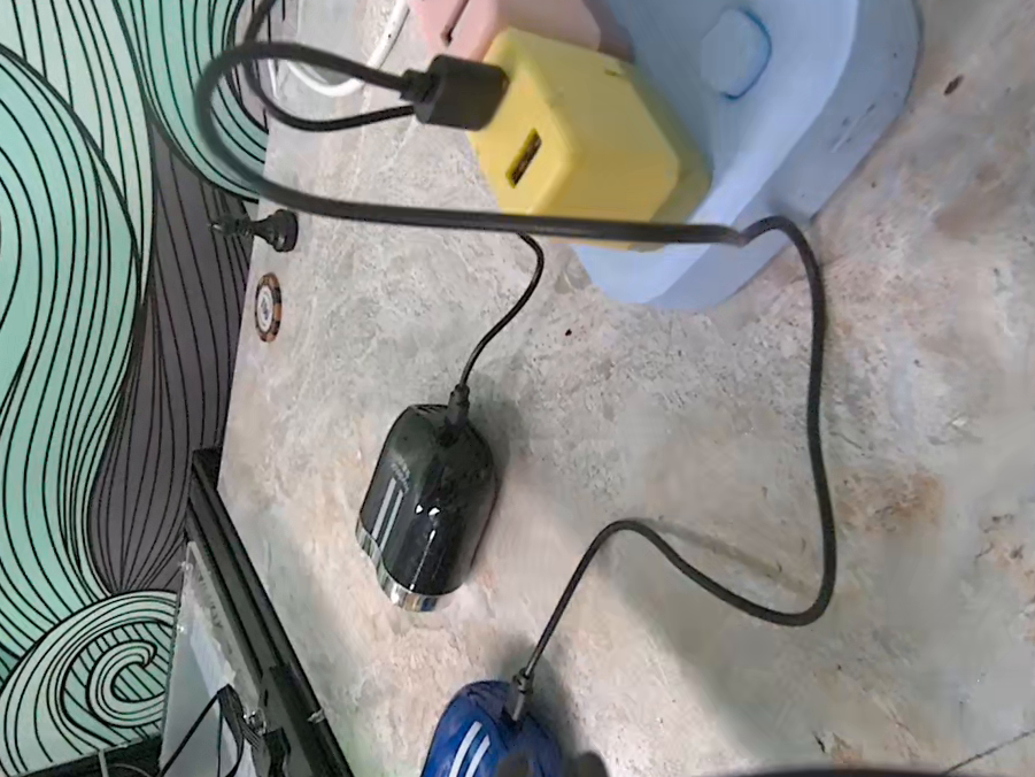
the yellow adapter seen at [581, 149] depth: 6.2 in
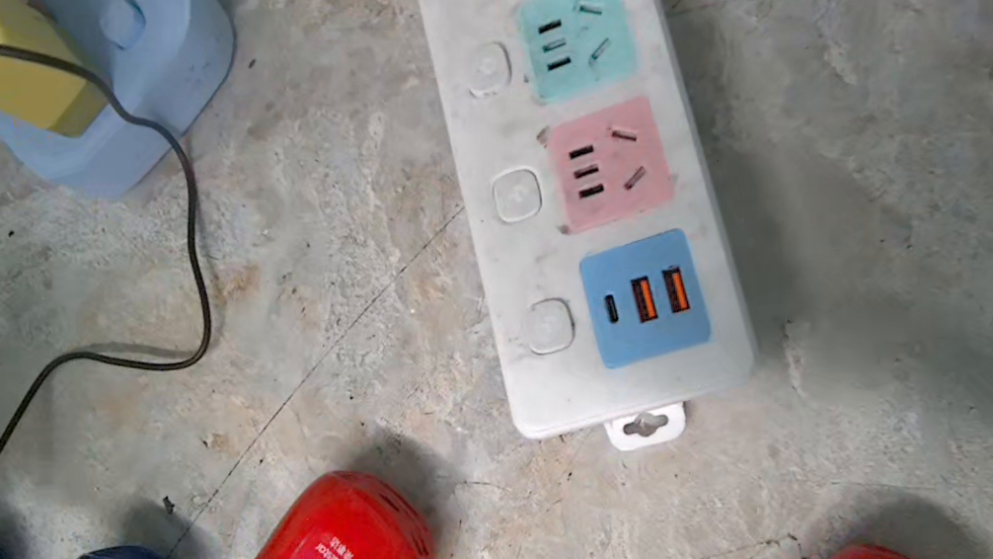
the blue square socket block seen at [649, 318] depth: 8.1 in
